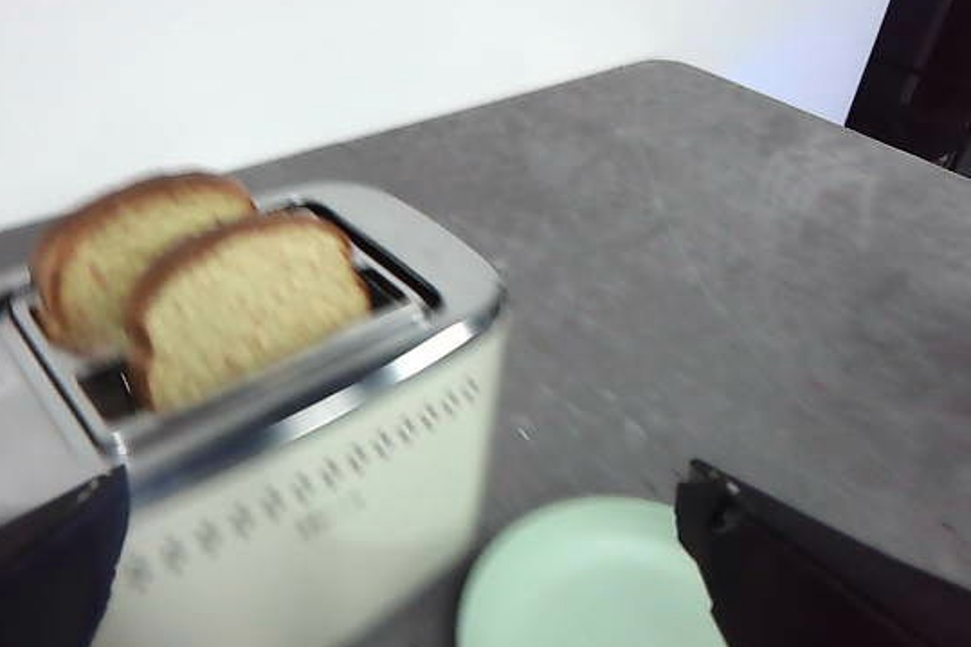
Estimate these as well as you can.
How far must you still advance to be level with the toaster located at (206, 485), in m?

around 0.136 meters

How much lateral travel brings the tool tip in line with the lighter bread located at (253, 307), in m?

left by 0.062 meters

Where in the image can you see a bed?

No bed in view, so I can't say.

